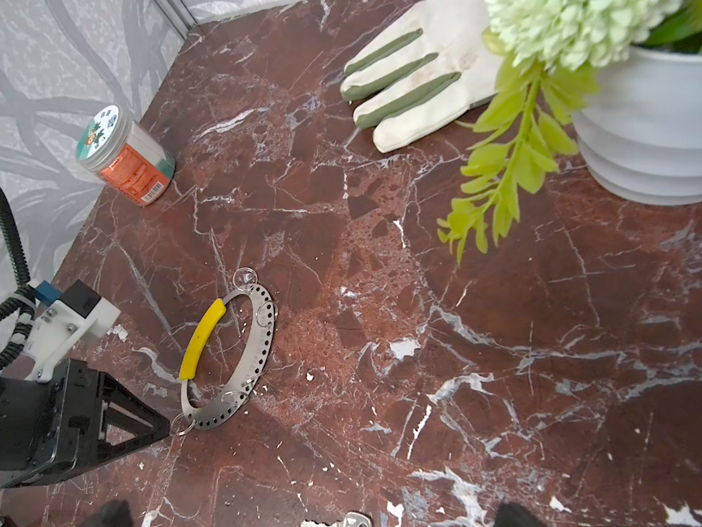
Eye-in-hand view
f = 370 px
Prompt: In an upside-down mirrored copy of this picture, flipped only top to bottom, which half holds the part of the flower pot @ x=686, y=125: left or right?
Response: Right

Prompt: Would lifting the flower pot @ x=686, y=125 straight up in the picture leave it on the left side of the image?
Response: No

